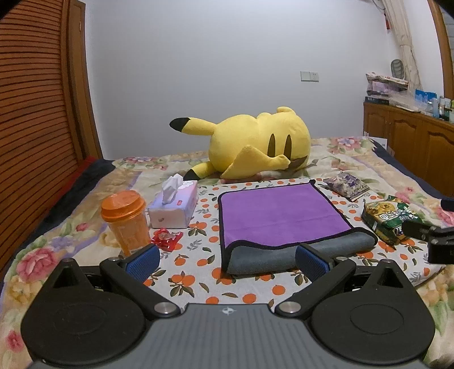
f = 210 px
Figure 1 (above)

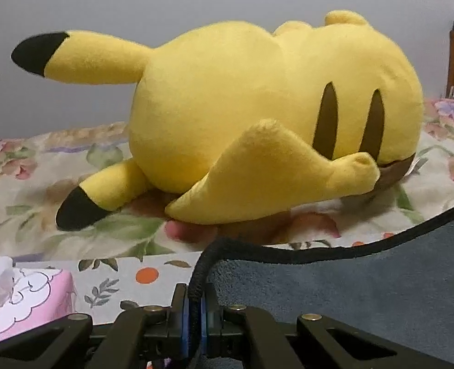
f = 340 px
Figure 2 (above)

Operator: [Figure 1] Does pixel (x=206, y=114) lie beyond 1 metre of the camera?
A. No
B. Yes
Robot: B
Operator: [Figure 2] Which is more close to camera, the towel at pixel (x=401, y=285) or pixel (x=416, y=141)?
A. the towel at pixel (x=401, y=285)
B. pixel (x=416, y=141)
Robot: A
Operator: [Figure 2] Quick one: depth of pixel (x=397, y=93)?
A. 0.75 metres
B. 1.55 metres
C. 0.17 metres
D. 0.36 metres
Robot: D
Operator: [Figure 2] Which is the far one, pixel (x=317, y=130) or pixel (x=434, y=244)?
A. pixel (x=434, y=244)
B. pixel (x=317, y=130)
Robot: B
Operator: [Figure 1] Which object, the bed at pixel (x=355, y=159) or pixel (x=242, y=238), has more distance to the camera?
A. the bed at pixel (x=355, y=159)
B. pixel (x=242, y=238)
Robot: A
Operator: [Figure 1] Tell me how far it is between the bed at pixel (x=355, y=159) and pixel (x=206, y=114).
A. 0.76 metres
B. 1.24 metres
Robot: B
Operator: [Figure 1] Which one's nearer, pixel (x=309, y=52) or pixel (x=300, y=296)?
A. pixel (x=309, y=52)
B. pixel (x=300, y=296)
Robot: B
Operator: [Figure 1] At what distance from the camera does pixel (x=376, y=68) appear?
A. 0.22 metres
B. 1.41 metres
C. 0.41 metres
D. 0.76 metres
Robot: B
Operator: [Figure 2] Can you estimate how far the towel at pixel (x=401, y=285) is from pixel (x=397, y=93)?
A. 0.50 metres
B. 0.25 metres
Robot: B
